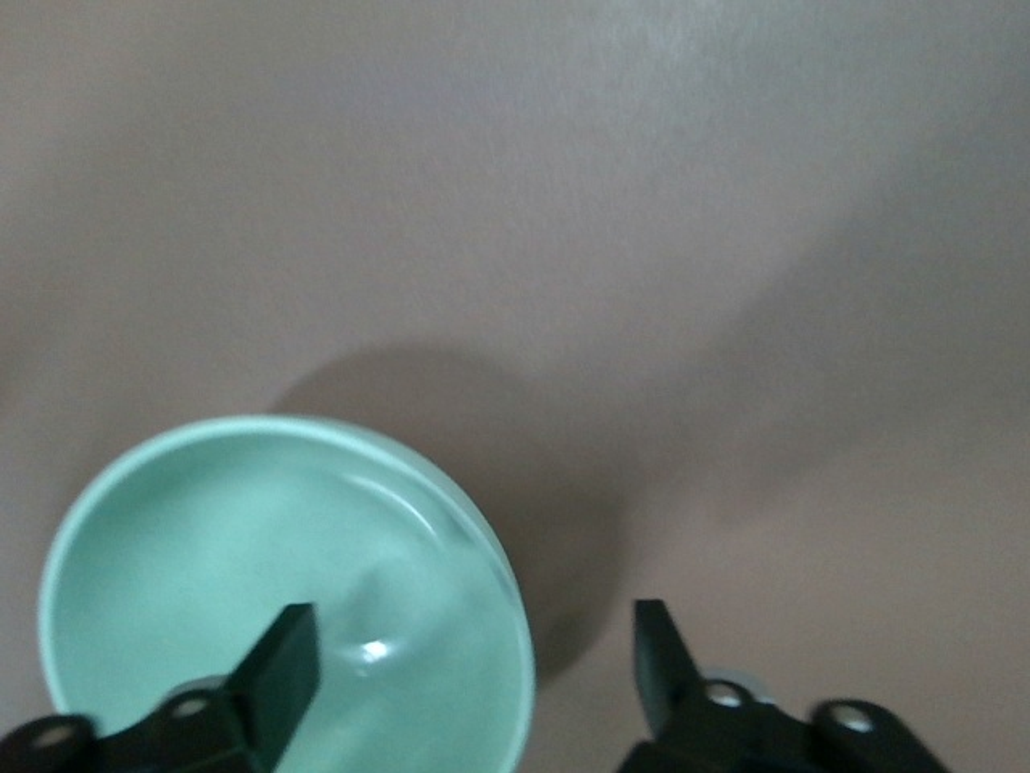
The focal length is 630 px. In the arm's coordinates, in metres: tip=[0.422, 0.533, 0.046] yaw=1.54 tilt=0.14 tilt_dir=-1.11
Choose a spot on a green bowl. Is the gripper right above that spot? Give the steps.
Green bowl: at (210, 564)
Where the gripper would land: (488, 583)
Offset right in the image ≈ -0.083 m
Offset up in the image ≈ 0.003 m
Image right, in the arm's axes = (cos(yaw), sin(yaw)) = (cos(1.54), sin(1.54)) = (0.031, 1.000)
Image up, in the arm's axes = (-sin(yaw), cos(yaw)) = (-1.000, 0.031)
Move = offset right × image right + offset up × image up = -0.083 × (0.031, 1.000) + 0.003 × (-1.000, 0.031) = (-0.006, -0.083) m
Target = tip + move = (0.422, 0.533) + (-0.006, -0.083) = (0.416, 0.450) m
Length of the move = √((-0.006)² + (-0.083)²) = 0.083 m
Lined up (within 0.02 m)? 0.083 ≥ 0.02, so no
